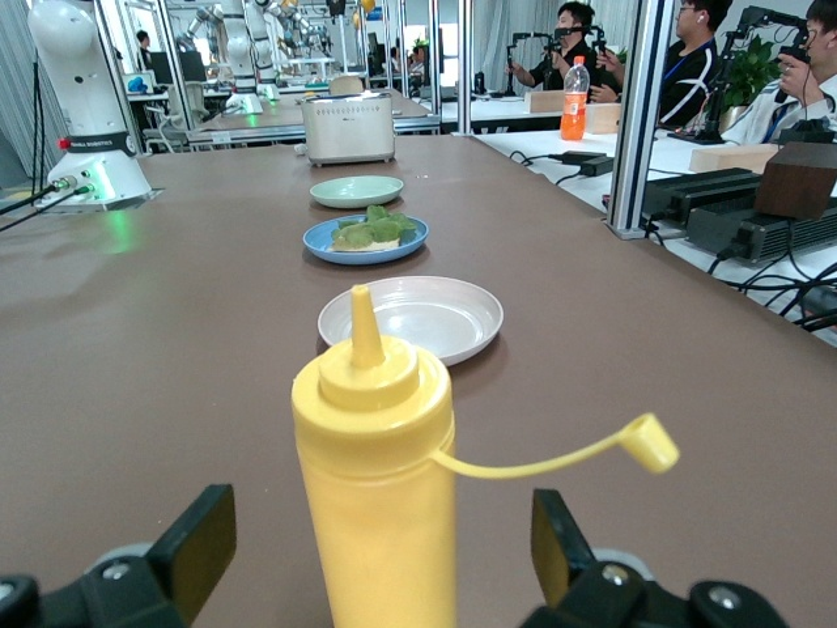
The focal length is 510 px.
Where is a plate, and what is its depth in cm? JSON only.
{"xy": [379, 192], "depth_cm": 108.8}
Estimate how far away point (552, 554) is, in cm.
12.4
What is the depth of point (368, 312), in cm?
17.6
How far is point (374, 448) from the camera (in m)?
0.169
